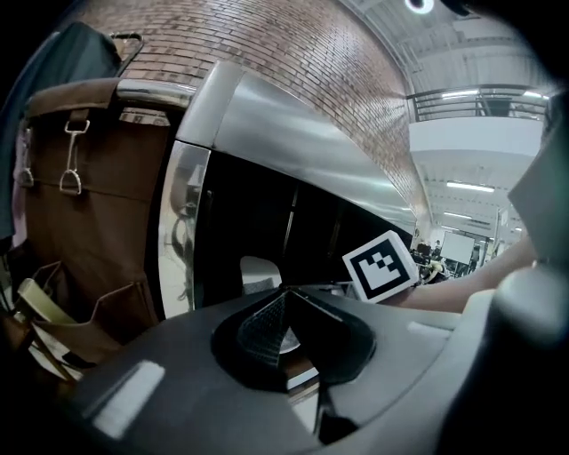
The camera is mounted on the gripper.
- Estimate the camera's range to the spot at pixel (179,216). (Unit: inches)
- The depth is 3.0 in.
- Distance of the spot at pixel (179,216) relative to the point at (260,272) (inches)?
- Close to 11.8 in.
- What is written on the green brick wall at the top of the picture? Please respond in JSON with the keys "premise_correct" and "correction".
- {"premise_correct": false, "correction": "The brick wall is not green; it is brownish, and no writing is visible on it."}
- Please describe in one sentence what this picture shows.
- A wide-angle view over a dark gripper shows a metallic structure with a dark interior, a brown fabric item with pockets, a black-and-white square marker beside a person's arm, and a brick-walled indoor space with bright ceiling lights.
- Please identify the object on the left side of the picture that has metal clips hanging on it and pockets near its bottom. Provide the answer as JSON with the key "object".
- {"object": "a brown fabric bag or apron-like organiser"}
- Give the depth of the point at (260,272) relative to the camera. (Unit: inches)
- I'd estimate 13.6 in.
